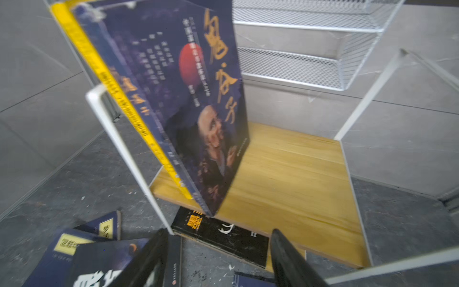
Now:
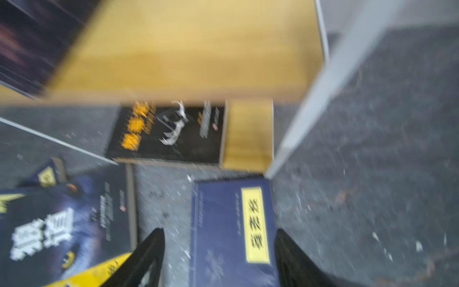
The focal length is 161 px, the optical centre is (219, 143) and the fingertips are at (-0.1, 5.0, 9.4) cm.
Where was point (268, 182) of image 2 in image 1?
out of view
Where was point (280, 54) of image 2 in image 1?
[337, 238]
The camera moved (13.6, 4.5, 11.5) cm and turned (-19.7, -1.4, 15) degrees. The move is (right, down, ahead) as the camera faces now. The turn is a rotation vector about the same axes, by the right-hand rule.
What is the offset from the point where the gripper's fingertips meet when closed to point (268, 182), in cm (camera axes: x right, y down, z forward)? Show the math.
Match in image 1: out of view, so can't triangulate
Depth by eye ≈ 25.3 cm
Right of the camera ≈ 7.8 cm
Down from the camera ≈ 5.6 cm
Offset = (right, down, depth) - fingertips = (7.8, 5.6, 25.3) - (-0.1, 5.0, 9.4) = (7.9, 0.6, 15.9) cm
Between the fingers? no
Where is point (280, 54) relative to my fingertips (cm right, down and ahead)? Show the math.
Match in image 1: (337, 238)
Lens distortion: small, but non-square pixels can throw off triangulation
Depth by eye ≈ 9.4 cm
Right of the camera ≈ 3.6 cm
Down from the camera ≈ -4.9 cm
Offset = (right, down, depth) - fingertips = (3.6, -4.9, 9.4) - (-0.1, 5.0, 9.4) = (3.7, -9.9, 0.0) cm
Between the fingers? no
